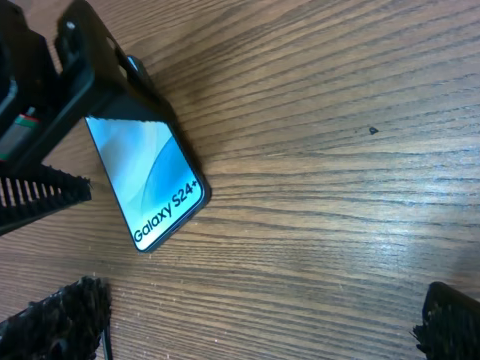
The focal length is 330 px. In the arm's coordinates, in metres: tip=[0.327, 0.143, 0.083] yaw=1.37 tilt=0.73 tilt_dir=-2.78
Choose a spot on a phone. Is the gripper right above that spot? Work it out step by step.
Phone: pixel (158, 183)
Where the gripper would land: (341, 269)
Offset right in the picture ≈ -0.132 m
Offset up in the picture ≈ 0.055 m
Picture right, in the arm's axes = (cos(yaw), sin(yaw)) = (cos(1.37), sin(1.37)) = (0.199, 0.980)
Picture up, in the arm's axes = (-sin(yaw), cos(yaw)) = (-0.980, 0.199)
Move = offset right * picture right + offset up * picture up = -0.132 * (0.199, 0.980) + 0.055 * (-0.980, 0.199) = (-0.080, -0.118) m
Target = tip + move = (0.327, 0.143) + (-0.080, -0.118) = (0.247, 0.025) m
Distance to move = sqrt((-0.080)^2 + (-0.118)^2) = 0.143 m
Lined up (within 0.02 m)? 0.143 >= 0.02, so no
